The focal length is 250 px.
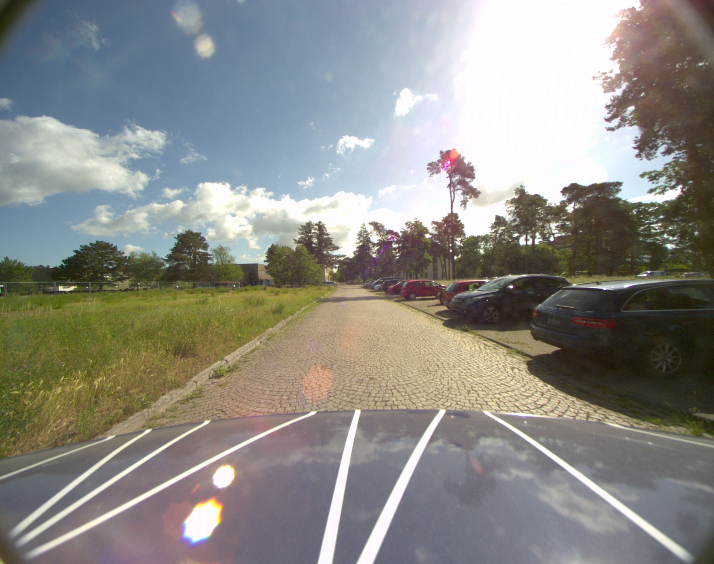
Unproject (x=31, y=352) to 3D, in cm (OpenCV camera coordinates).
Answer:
(-664, 136, 509)

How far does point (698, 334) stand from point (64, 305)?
27528 millimetres

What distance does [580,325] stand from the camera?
402cm

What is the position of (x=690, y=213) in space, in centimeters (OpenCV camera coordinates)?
(2142, -457, 1618)

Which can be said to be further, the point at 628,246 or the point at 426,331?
the point at 628,246

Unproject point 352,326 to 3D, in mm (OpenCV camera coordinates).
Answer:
(-223, 1470, 8885)

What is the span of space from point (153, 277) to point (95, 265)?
14668 millimetres

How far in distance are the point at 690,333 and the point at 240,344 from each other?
8.31 meters

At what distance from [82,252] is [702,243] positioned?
406 feet

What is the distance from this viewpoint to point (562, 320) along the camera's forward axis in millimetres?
4262

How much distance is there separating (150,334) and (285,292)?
27.3 metres

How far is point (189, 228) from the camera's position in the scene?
79.5 m

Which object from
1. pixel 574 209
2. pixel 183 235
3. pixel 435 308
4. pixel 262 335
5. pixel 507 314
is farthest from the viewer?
pixel 183 235

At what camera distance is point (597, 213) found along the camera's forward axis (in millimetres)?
45447

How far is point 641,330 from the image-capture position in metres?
3.62

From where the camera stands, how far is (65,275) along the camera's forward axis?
74010mm

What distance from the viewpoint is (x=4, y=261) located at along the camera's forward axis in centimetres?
7900

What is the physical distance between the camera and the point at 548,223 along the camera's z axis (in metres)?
55.2

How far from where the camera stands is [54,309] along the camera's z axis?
54.9ft

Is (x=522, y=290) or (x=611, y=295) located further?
(x=522, y=290)

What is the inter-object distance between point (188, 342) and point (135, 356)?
911 millimetres

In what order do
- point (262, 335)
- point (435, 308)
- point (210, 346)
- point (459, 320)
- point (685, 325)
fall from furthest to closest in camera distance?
point (435, 308) > point (459, 320) > point (262, 335) > point (210, 346) > point (685, 325)

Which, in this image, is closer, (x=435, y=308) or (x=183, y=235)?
(x=435, y=308)
